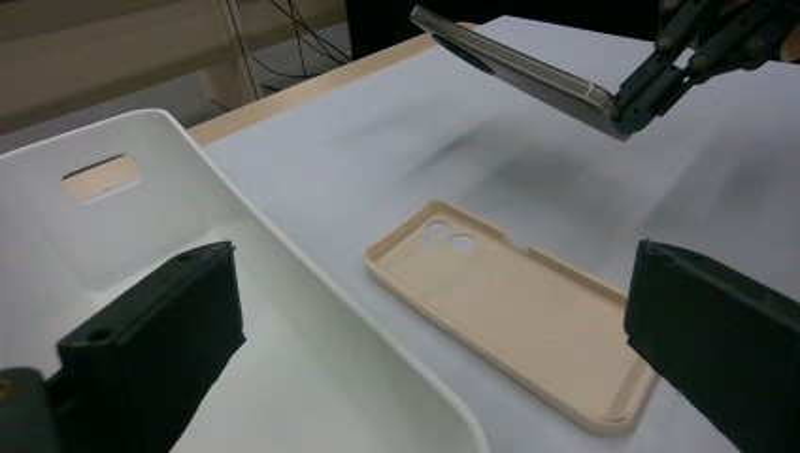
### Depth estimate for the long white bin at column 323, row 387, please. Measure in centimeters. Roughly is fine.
Approximately 21 cm.

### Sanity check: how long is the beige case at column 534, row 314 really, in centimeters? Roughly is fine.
Approximately 17 cm.

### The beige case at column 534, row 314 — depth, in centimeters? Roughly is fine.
Close to 23 cm.

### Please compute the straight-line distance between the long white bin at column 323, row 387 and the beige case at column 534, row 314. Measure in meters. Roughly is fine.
Best guess: 0.12 m.

